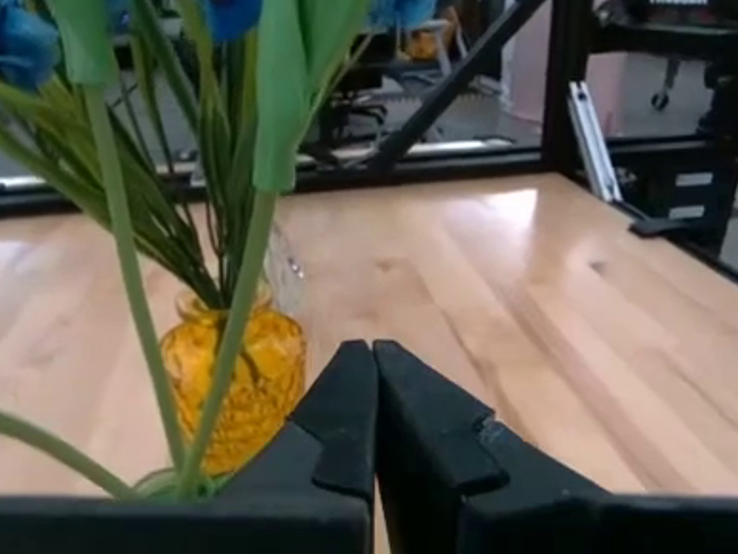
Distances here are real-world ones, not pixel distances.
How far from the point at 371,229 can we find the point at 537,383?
0.283 meters

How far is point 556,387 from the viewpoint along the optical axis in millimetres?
384

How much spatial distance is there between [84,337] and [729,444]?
41.7cm

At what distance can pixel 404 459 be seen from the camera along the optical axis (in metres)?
0.081

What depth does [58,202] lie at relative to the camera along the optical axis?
69.0 centimetres

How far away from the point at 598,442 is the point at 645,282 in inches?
8.32

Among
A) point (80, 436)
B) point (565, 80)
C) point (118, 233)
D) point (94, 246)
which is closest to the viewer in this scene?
point (118, 233)

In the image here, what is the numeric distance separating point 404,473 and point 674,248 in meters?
0.553

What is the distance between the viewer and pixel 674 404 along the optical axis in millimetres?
368

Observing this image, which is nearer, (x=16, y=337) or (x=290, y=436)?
(x=290, y=436)

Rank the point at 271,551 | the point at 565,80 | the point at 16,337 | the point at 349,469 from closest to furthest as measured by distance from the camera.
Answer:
the point at 271,551
the point at 349,469
the point at 16,337
the point at 565,80

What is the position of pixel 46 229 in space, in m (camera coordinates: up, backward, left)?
(0.053, -0.652, 0.358)

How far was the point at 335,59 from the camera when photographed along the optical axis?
0.362 ft

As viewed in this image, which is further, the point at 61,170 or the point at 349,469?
the point at 61,170

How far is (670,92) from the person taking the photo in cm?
500.7

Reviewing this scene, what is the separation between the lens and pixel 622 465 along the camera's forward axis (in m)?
0.325

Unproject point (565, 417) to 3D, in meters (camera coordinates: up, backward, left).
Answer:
(-0.080, -0.360, -0.110)

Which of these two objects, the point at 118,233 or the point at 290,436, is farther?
the point at 118,233

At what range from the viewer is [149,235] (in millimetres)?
236

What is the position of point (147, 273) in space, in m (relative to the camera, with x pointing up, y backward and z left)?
(0.003, -0.542, 0.201)

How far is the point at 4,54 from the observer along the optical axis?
0.158 meters

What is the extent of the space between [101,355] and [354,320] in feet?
0.604

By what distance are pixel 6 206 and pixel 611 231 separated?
0.657 metres
